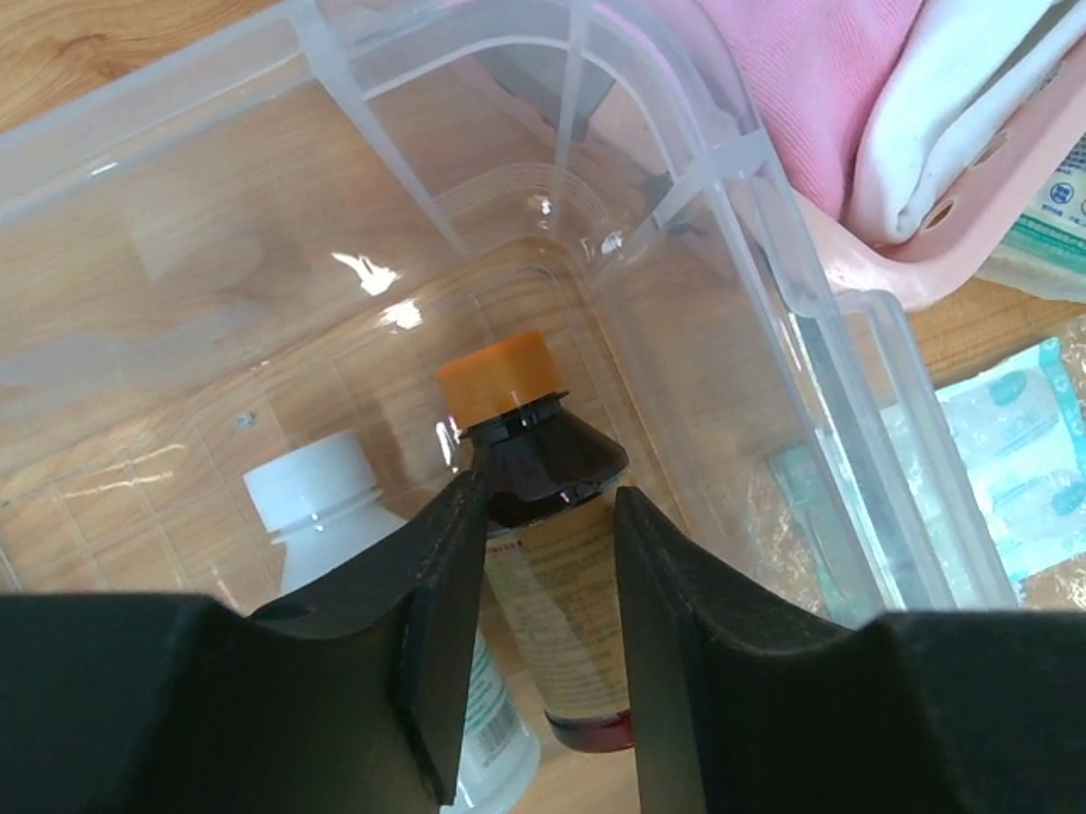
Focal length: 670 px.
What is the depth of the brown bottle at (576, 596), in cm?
14.7
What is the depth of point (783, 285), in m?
0.074
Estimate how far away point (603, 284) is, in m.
0.189
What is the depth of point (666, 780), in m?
0.078
